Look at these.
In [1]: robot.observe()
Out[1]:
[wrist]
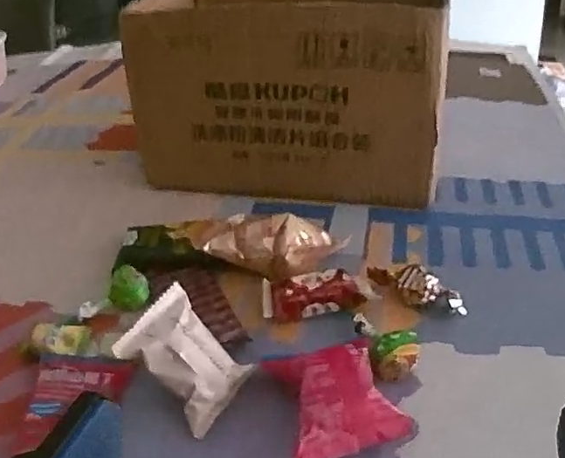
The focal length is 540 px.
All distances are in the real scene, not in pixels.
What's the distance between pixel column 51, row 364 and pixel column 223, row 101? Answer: 21.5 cm.
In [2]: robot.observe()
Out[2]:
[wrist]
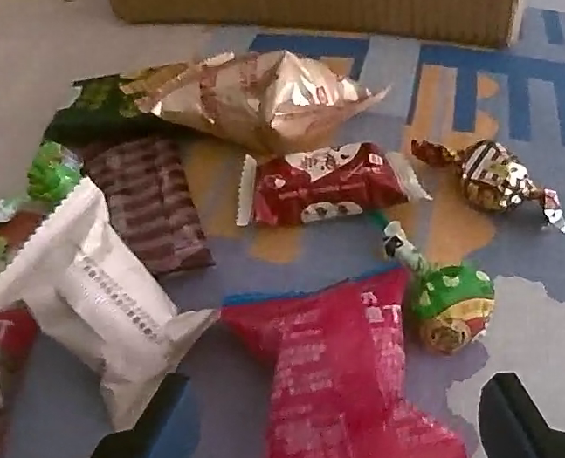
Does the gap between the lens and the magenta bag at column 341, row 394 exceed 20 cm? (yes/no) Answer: No.
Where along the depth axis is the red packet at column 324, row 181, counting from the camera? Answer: 18.0 cm.
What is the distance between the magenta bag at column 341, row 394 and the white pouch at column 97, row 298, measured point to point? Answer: 7.4 cm.
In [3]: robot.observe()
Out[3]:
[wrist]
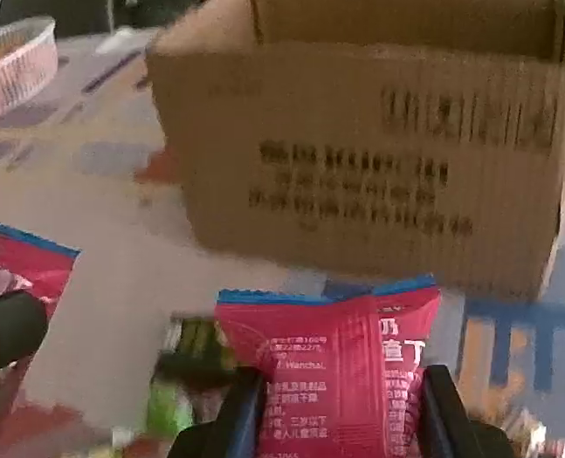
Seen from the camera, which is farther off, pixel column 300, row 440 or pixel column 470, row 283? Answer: Pixel column 470, row 283.
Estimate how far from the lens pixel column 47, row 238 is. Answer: 42.8 cm.
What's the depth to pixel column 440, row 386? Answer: 10.1 cm.
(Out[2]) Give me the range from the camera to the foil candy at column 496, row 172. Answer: 17.4 cm.
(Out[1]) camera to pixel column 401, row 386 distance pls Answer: 26.5 cm.
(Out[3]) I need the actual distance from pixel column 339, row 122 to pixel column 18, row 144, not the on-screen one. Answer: 47.5 cm.
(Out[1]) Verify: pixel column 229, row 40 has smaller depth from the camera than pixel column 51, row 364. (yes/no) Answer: No.
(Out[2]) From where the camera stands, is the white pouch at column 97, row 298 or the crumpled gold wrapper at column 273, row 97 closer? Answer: The white pouch.
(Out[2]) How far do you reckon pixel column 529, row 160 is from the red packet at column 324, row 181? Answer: 8.7 cm.
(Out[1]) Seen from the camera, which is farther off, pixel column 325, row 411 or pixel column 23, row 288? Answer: Pixel column 23, row 288.
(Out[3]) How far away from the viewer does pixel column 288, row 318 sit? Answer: 12.3 cm.
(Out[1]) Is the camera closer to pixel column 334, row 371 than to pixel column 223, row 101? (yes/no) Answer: Yes.
